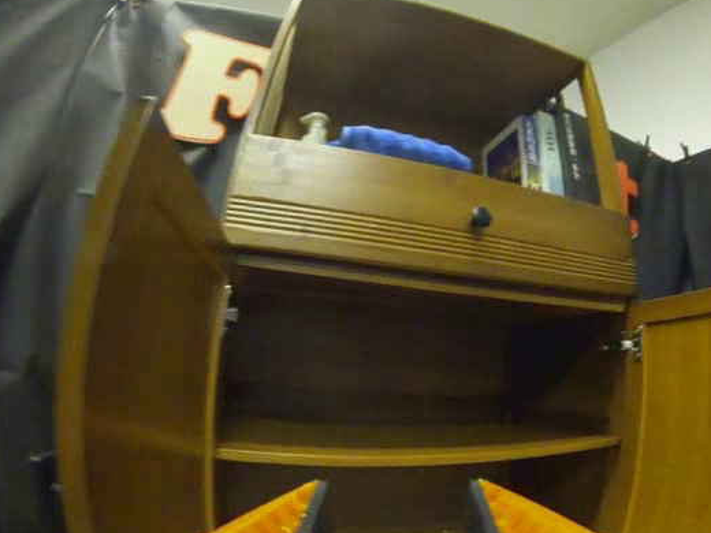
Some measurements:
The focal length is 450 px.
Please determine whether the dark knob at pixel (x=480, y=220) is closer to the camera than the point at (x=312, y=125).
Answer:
Yes.
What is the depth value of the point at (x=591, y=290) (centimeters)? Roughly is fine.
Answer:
48 cm.
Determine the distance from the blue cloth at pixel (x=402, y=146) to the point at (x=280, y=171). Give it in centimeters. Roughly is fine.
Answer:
16 cm.
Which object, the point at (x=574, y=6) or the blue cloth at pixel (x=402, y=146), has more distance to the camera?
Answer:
The point at (x=574, y=6).
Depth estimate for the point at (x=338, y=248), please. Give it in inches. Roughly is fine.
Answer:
17 in.
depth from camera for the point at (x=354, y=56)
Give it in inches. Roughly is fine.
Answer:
29 in.
